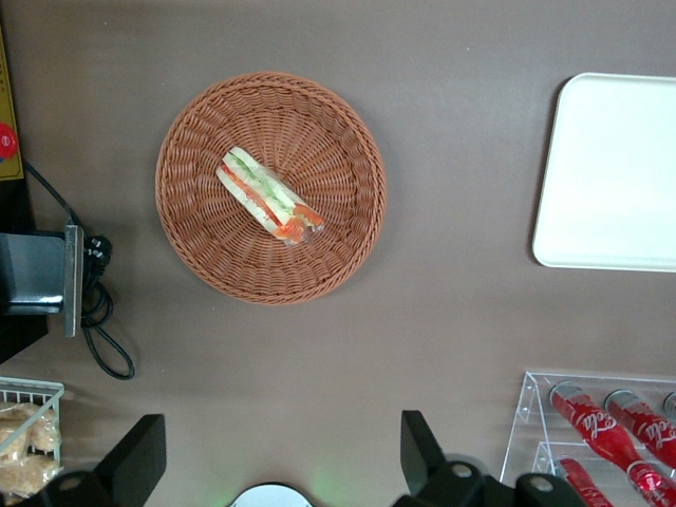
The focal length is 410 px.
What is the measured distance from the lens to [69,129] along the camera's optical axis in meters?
0.55

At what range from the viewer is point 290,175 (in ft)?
1.81

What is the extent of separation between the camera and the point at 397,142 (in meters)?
0.56

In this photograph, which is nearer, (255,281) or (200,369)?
(255,281)

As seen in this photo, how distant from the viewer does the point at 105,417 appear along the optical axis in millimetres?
665

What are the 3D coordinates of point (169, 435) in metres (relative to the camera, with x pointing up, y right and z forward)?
(-0.294, -0.284, 0.675)

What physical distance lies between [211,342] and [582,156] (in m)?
0.61

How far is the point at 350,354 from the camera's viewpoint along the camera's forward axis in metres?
0.64

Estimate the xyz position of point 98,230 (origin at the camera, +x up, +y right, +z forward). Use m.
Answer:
(0.040, -0.347, 0.584)

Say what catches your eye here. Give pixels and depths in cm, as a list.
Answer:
- basket (201, 255): 55.3 cm
- sandwich (266, 195): 48.0 cm
- tray (613, 169): 57.6 cm

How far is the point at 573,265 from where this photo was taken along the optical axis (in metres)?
0.61

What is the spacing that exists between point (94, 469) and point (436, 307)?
56.0 cm

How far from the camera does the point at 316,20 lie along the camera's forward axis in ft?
1.71

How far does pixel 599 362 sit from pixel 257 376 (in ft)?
1.80

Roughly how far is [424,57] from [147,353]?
1.936ft

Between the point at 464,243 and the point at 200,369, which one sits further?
the point at 200,369

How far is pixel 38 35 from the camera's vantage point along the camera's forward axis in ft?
1.70

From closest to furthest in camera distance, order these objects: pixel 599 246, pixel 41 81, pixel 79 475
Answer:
pixel 79 475 → pixel 41 81 → pixel 599 246
